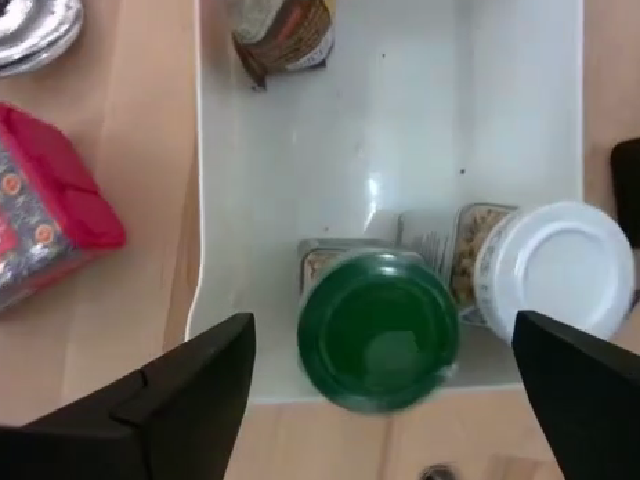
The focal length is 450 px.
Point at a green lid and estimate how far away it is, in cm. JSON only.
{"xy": [379, 316], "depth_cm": 11.7}
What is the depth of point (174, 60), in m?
0.22
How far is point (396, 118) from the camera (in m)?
0.23
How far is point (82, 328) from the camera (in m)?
0.22
